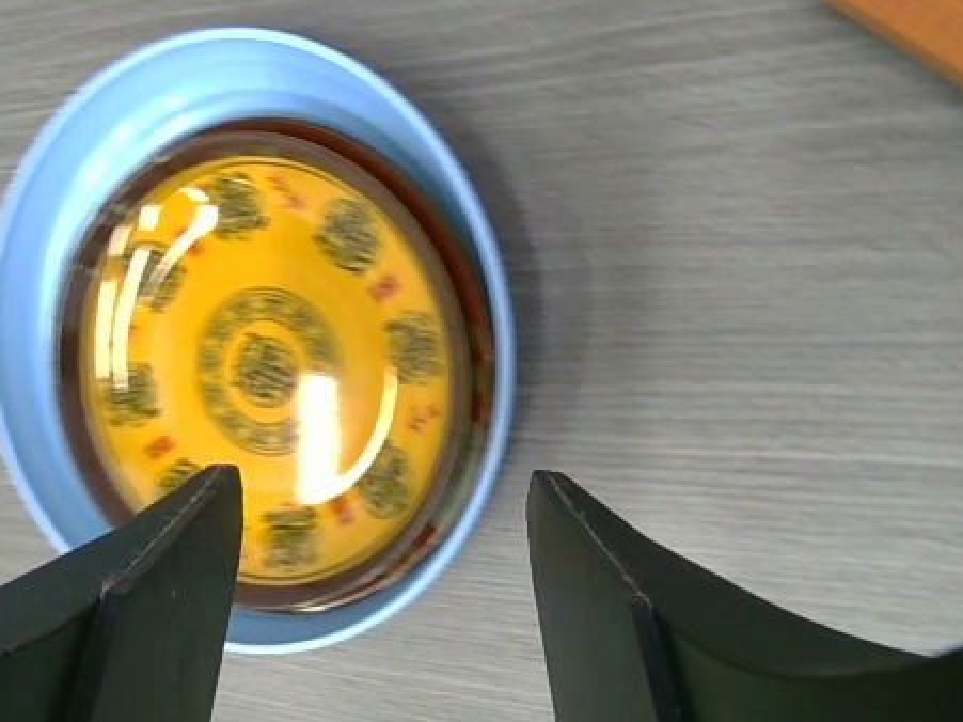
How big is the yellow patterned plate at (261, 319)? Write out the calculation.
Real size: about 15.1 cm
Edge pixels: (265, 131), (265, 607)
Size in the image = 607 - 131 = 476 px
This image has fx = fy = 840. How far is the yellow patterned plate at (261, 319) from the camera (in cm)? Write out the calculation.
Distance = focal length * real size / size in the image = 840 * 15.1 / 476 = 26.6 cm
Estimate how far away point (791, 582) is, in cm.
23.4
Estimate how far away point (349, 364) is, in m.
0.260
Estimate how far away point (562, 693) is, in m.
0.119
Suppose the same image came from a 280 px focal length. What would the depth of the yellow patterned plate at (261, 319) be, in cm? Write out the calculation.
Distance = focal length * real size / size in the image = 280 * 15.1 / 476 = 8.9 cm
